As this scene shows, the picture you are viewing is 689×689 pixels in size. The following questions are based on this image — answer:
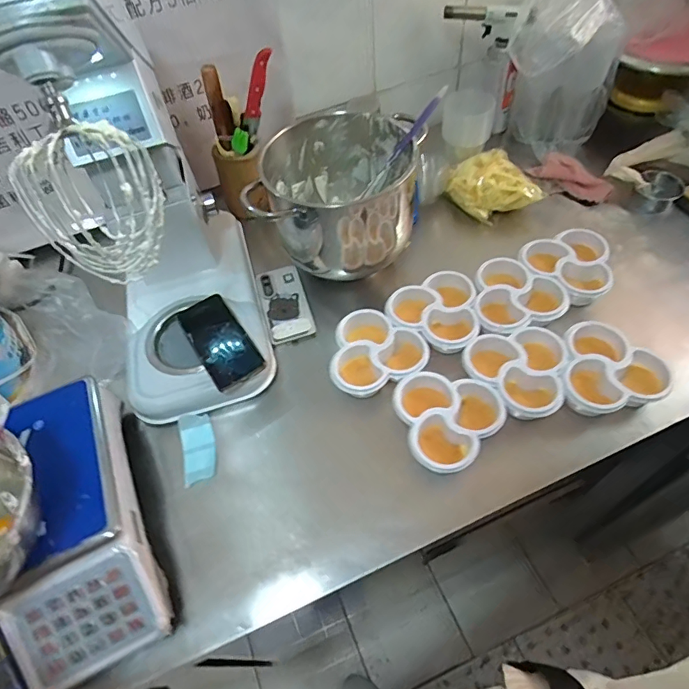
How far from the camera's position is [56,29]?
1.418 ft

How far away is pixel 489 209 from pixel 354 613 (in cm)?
102.0

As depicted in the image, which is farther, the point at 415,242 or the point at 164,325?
the point at 415,242

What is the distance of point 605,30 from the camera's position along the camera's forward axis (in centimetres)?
70.3

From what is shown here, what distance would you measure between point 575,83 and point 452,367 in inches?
21.24

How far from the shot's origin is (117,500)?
1.751ft

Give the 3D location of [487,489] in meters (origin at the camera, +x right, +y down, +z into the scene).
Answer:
(0.187, 0.189, 0.610)

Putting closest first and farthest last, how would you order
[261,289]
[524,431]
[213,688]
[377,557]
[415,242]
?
[377,557], [524,431], [261,289], [415,242], [213,688]

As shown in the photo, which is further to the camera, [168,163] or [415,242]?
[415,242]

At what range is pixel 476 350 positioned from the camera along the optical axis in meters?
0.71

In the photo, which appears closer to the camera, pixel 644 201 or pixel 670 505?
pixel 644 201

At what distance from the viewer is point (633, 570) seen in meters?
1.16

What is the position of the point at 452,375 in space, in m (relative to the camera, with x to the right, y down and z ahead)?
(0.166, 0.047, 0.712)

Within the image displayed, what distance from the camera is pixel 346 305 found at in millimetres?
881

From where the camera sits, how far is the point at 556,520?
3.933ft

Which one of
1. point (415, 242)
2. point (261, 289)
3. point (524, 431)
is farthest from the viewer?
point (415, 242)

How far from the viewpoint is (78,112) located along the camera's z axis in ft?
1.95

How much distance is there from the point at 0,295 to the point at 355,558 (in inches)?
28.98

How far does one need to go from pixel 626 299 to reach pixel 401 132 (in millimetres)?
450

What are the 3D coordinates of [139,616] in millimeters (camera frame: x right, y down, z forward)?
(-220, 292, 501)

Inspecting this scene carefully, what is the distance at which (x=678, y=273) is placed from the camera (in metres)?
0.75

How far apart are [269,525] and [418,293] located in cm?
40.4

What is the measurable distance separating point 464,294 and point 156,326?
1.594ft
